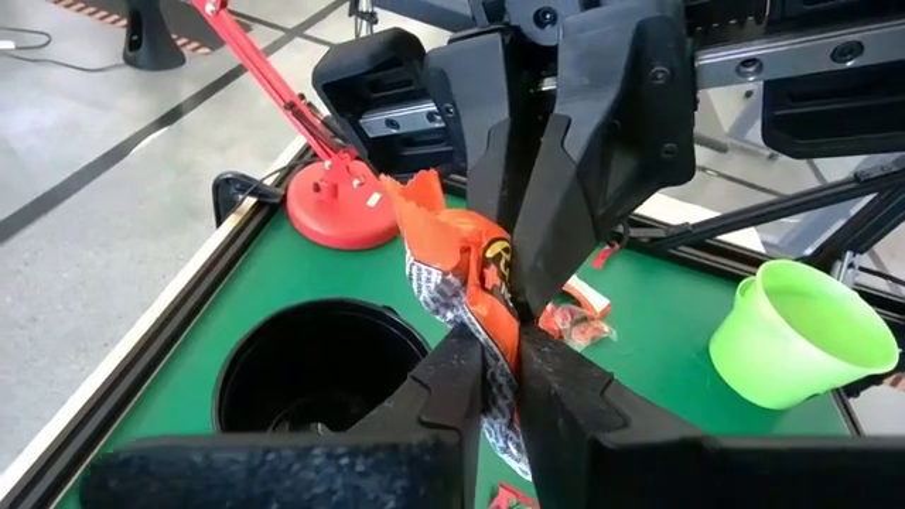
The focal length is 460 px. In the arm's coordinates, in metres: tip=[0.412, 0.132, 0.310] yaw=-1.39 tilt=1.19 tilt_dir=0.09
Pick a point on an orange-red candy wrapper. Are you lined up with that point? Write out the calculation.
Orange-red candy wrapper: at (457, 245)
Where the gripper would land if lowered vertically: (498, 339)
Gap right in the image: about -0.015 m
Gap up in the image: about 0.009 m
Image right, in the arm's axes = (cos(yaw), sin(yaw)) = (cos(-1.39), sin(-1.39)) = (0.180, -0.984)
Image up, in the arm's axes = (-sin(yaw), cos(yaw)) = (0.984, 0.180)
Move = gap right * image right + gap up * image up = -0.015 * (0.180, -0.984) + 0.009 * (0.984, 0.180) = (0.006, 0.016) m
Target = tip + move = (0.412, 0.132) + (0.006, 0.016) = (0.418, 0.148) m
Length of the move = sqrt(0.006^2 + 0.016^2) = 0.017 m
Lined up (within 0.02 m)? 0.017 < 0.02, so yes
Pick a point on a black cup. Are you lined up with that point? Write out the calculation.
Black cup: at (325, 359)
Where the gripper would land if lowered vertically: (498, 339)
Gap right in the image: about -0.068 m
Gap up in the image: about 0.156 m, ignoring height (the point only appears below the landing spot because of the viewpoint)
Image right, in the arm's axes = (cos(yaw), sin(yaw)) = (cos(-1.39), sin(-1.39)) = (0.180, -0.984)
Image up, in the arm's axes = (-sin(yaw), cos(yaw)) = (0.984, 0.180)
Move = gap right * image right + gap up * image up = -0.068 * (0.180, -0.984) + 0.156 * (0.984, 0.180) = (0.141, 0.095) m
Target = tip + move = (0.412, 0.132) + (0.141, 0.095) = (0.553, 0.227) m
Length of the move = sqrt(0.141^2 + 0.095^2) = 0.170 m
Lined up (within 0.02 m)? 0.170 >= 0.02, so no
